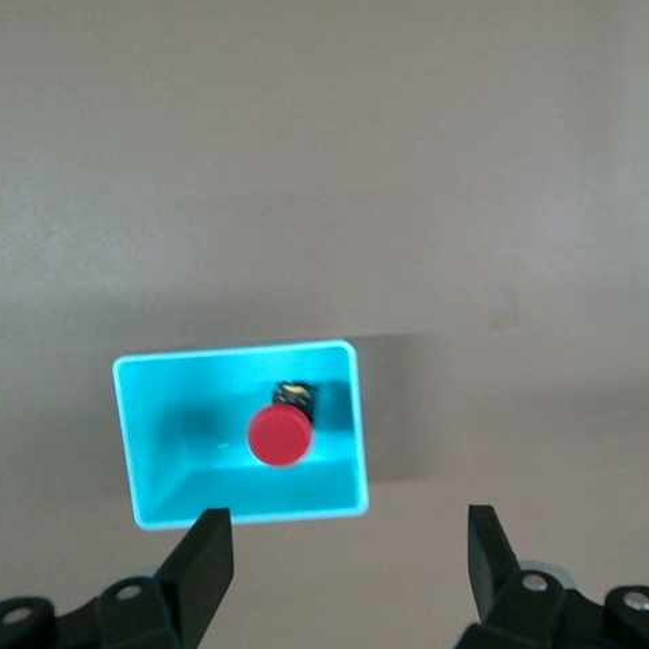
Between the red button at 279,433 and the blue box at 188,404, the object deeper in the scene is the blue box.
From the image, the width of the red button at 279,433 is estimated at 3.6 cm.
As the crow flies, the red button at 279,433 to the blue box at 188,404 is 10.9 cm.
